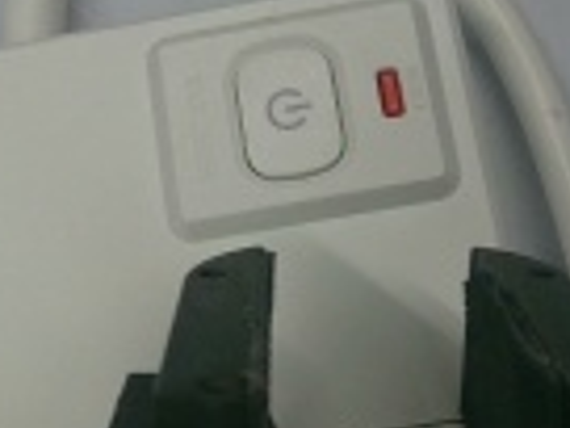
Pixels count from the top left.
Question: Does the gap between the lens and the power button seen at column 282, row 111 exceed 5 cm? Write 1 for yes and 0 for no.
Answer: 1

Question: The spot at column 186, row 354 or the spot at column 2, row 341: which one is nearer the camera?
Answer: The spot at column 186, row 354.

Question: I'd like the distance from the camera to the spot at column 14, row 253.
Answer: 12.3 cm.

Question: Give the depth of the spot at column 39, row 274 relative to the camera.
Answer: 12.1 cm.

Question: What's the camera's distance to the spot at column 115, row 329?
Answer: 11.8 cm.

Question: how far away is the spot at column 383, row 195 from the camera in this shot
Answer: 11.7 cm.

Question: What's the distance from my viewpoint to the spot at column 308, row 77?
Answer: 12.1 cm.

